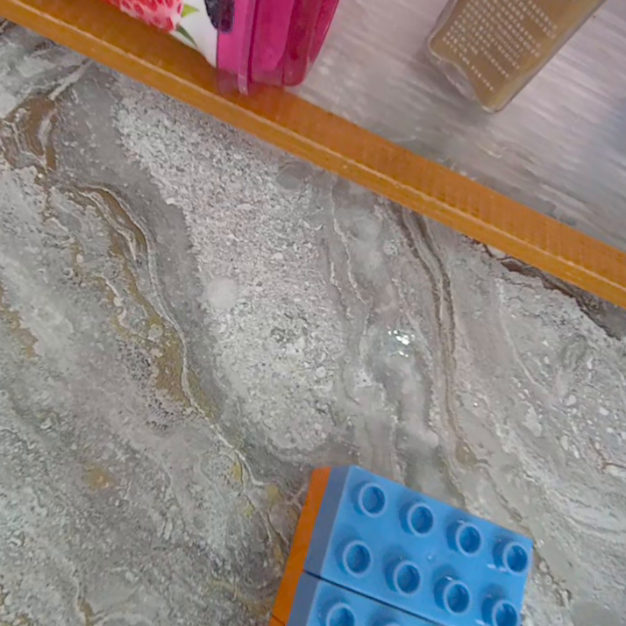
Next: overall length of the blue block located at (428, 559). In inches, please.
2.6 inches
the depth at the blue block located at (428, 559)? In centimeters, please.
17.5 centimeters
